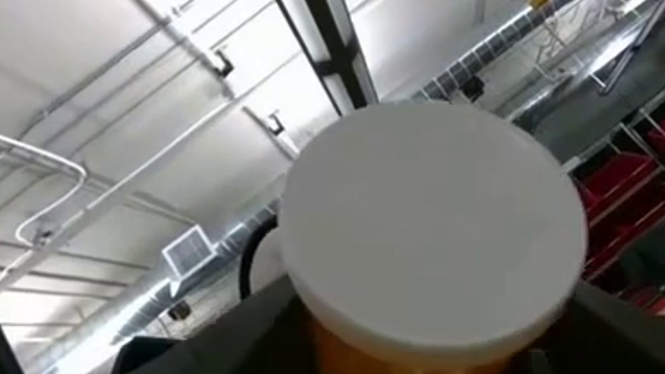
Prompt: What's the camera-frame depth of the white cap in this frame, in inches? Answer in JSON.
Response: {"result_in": 3.1}

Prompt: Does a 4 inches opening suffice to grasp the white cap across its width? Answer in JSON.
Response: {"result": true}

